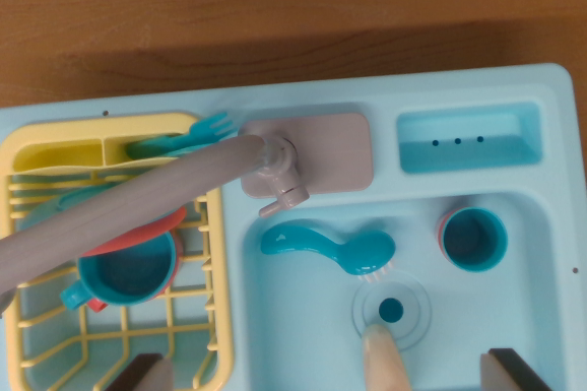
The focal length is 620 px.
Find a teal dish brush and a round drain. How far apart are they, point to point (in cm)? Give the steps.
Teal dish brush: at (364, 256), depth ≈ 43.3 cm
Round drain: at (393, 302), depth ≈ 46.1 cm
Gap in the image plane ≈ 4.5 cm
Depth gap = 46.1 − 43.3 = 2.8 cm
Total distance = √(gap in the image plane² + depth gap²) = √(4.5² + 2.8²) = 5.3 cm
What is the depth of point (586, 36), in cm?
50.7
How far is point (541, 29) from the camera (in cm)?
50.8
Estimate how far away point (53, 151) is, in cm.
42.4
